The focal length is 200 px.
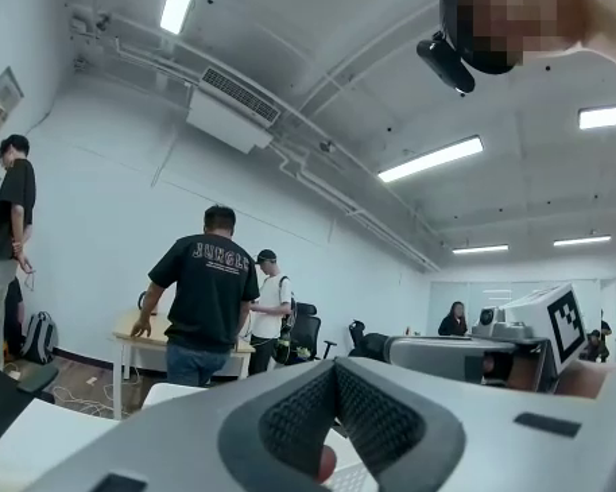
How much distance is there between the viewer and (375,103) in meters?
2.218

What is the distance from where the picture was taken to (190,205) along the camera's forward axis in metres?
2.310

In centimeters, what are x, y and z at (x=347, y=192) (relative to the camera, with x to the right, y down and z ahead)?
(67.3, -95.7, 347.1)

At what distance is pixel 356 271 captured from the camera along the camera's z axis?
3811 mm

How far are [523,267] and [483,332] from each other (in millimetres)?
5915

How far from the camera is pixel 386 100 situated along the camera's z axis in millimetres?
2133

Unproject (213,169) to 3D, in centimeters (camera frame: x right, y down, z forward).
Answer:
(-123.5, -99.9, 249.9)

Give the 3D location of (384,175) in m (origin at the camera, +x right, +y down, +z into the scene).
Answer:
(0.925, -0.875, 2.319)

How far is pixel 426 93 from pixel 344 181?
1.892 meters

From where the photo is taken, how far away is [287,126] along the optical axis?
248.5 cm

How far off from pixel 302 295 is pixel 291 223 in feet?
3.720

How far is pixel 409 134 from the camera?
99.13 inches

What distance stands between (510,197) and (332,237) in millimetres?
3756

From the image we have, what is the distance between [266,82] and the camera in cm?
208.5

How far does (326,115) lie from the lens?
2576mm

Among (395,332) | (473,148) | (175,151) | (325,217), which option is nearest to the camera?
(473,148)

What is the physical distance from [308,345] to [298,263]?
1.228 m

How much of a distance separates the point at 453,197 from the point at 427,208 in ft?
2.305

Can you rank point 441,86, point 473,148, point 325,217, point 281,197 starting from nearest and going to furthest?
point 473,148 < point 441,86 < point 281,197 < point 325,217

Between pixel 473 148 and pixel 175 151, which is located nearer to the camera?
pixel 473 148

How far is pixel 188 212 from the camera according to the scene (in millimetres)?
2285

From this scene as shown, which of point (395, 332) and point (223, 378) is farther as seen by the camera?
point (395, 332)

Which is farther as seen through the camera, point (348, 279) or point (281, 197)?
point (348, 279)
